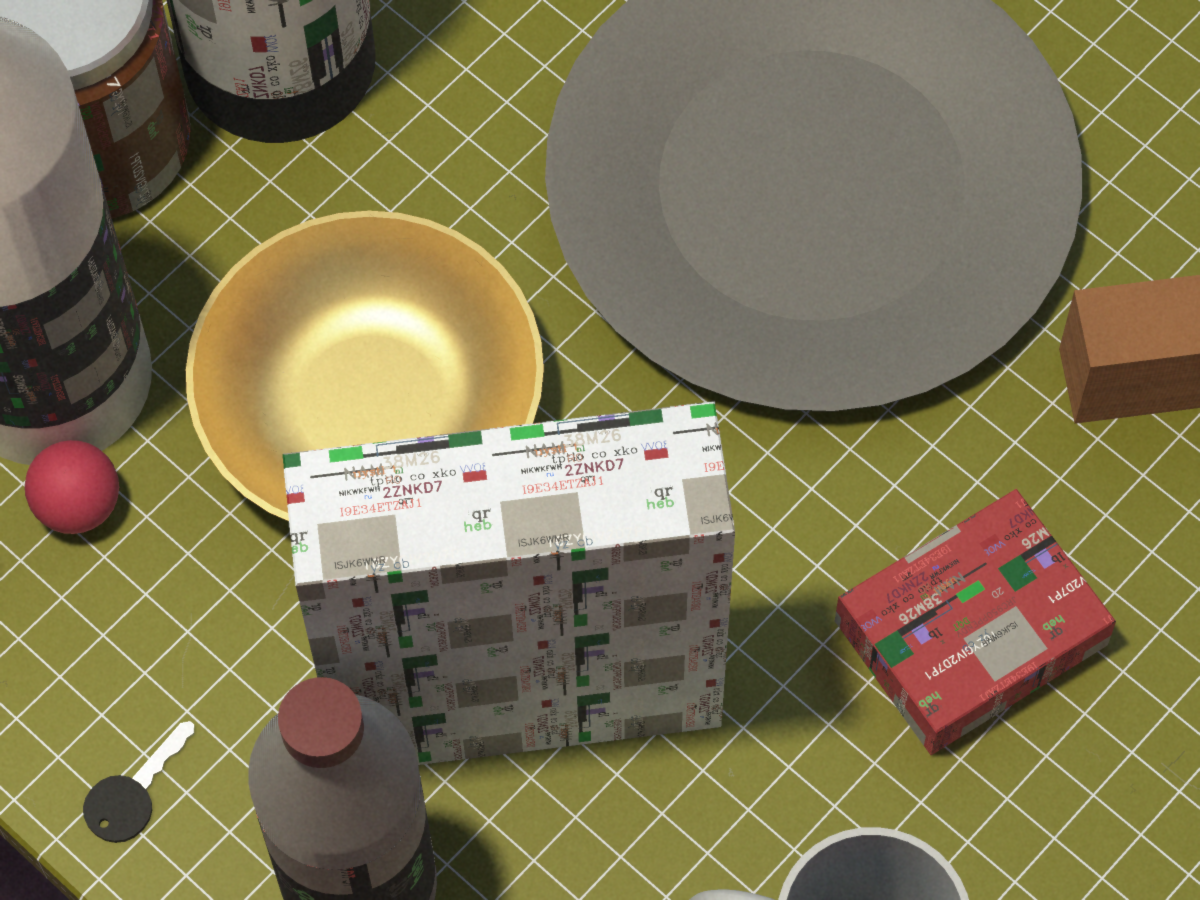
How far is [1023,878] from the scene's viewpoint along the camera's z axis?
1434 mm

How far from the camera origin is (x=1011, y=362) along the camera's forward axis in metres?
1.529

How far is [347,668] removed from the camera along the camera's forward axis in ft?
4.404

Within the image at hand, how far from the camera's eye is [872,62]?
1.587 metres

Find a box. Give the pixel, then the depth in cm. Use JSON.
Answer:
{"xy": [974, 621], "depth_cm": 144.8}

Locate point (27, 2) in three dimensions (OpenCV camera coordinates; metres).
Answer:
(-0.239, -0.187, 1.459)

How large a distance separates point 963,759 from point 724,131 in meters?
0.312

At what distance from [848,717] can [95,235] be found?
1.218ft

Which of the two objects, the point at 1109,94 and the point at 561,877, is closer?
the point at 561,877

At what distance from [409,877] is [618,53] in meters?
0.414

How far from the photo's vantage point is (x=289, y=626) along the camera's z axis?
148.2 cm

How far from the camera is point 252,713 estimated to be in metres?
1.466

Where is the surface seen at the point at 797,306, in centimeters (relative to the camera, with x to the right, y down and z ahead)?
(8.7, -6.3, 153.7)

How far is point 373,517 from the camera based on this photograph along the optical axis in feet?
4.166

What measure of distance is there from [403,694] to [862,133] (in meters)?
0.365

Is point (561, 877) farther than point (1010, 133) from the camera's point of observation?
No

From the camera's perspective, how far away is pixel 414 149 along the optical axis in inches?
62.00

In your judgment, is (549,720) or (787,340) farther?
(787,340)

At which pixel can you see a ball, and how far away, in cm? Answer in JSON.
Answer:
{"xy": [71, 487], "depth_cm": 146.7}
